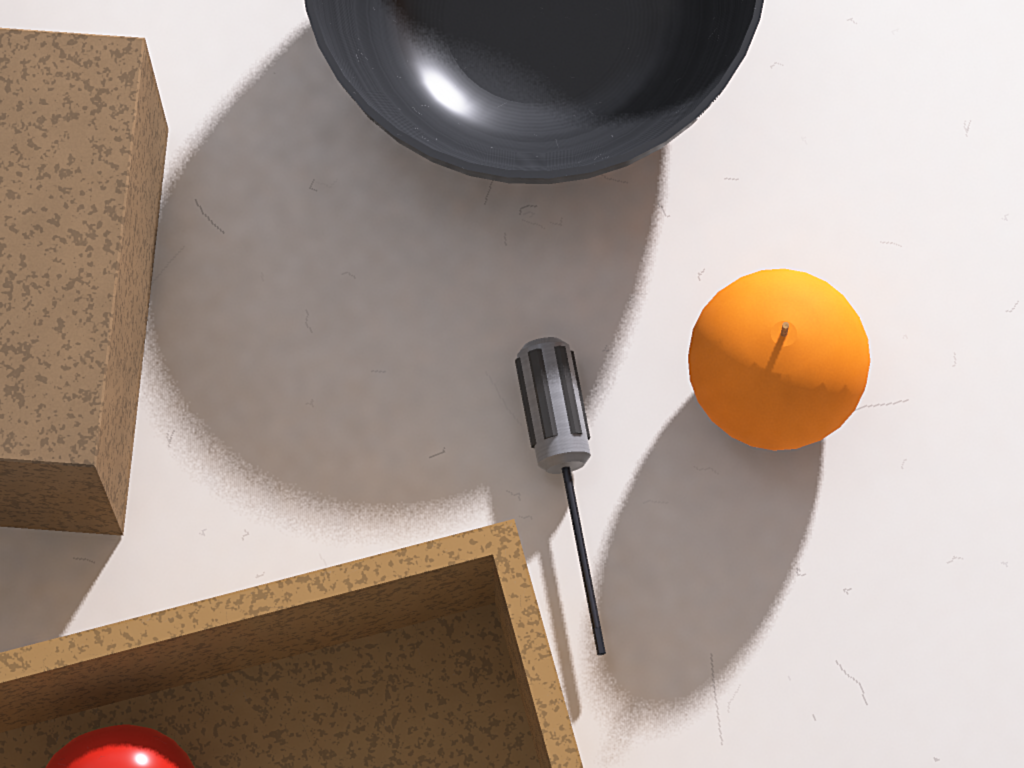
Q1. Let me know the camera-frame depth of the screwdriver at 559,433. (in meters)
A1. 1.42 m

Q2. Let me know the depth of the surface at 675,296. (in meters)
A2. 1.46 m

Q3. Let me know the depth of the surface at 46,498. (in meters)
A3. 1.39 m

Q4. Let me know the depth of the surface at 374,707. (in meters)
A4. 1.41 m

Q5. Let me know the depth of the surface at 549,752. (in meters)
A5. 1.33 m

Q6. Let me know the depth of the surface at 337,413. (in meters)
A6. 1.45 m

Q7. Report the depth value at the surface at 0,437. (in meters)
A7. 1.35 m

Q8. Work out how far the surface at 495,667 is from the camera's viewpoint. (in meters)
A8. 1.42 m

